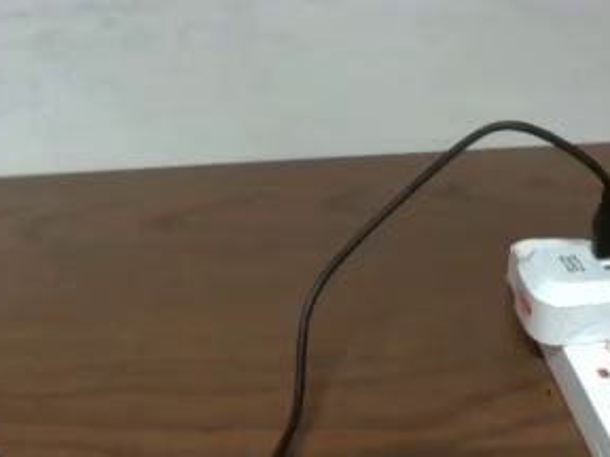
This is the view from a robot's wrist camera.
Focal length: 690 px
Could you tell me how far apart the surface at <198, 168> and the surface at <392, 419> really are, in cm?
About 35.2 centimeters.

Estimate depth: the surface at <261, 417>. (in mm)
About 340 millimeters.

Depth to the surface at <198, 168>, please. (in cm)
About 61.9 centimeters.

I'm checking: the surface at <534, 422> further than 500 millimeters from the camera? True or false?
False.

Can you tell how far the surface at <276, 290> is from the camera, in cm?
About 44.0 centimeters.

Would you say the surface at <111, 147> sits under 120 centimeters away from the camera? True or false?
True.

